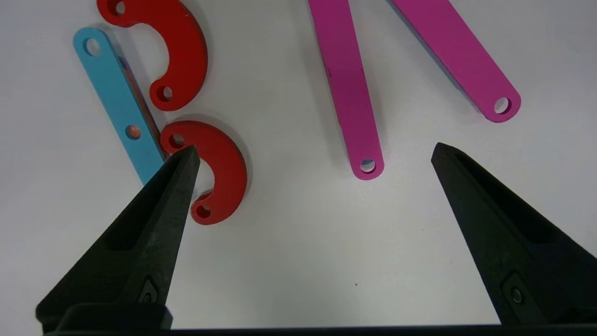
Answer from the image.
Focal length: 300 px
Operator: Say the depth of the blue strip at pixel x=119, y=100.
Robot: That's 17.3 cm.
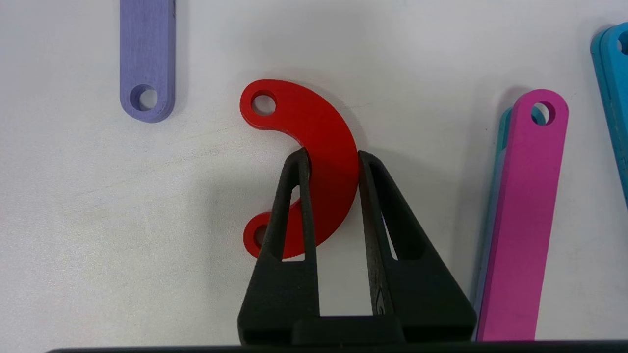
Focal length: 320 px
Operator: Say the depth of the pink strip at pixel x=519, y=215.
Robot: That's 11.8 cm.
